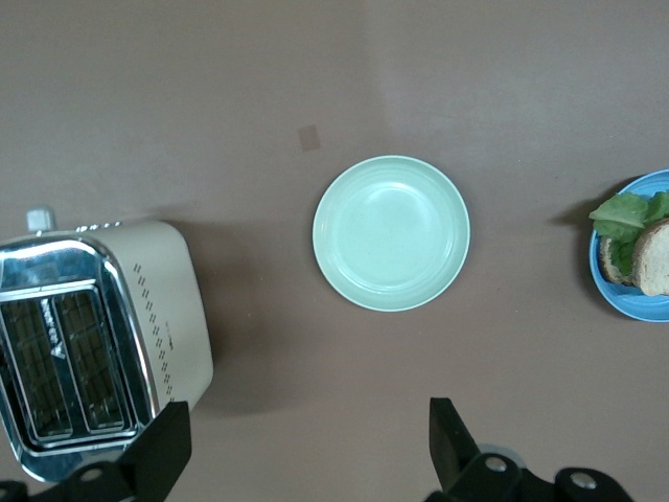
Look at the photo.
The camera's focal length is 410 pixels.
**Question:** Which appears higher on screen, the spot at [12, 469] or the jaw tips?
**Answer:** the jaw tips

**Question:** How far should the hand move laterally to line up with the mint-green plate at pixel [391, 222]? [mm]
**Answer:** 80 to the right

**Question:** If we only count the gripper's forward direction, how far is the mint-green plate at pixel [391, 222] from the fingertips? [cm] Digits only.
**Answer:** 37.4

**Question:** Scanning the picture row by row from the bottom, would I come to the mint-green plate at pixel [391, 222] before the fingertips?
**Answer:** no

